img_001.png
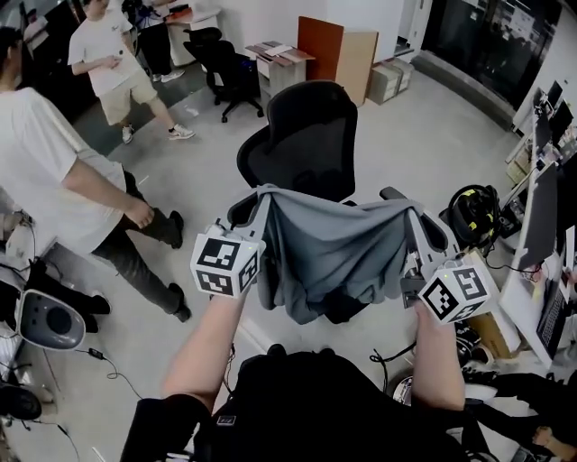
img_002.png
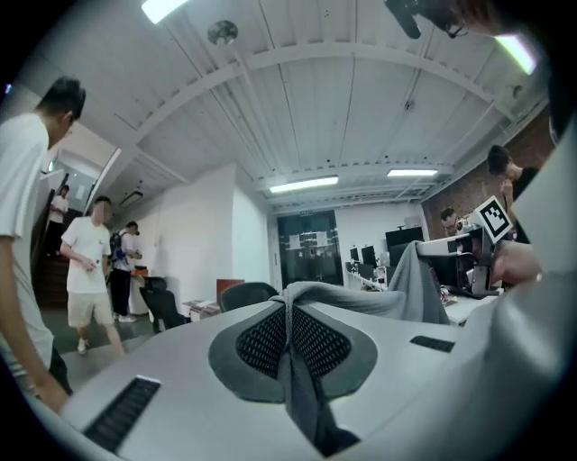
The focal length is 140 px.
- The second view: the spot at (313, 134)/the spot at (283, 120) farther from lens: the spot at (313, 134)
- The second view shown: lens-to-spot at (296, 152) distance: 2.11 m
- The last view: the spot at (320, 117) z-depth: 1.46 m
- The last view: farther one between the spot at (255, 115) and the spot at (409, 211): the spot at (409, 211)
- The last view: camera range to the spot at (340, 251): 4.07 m
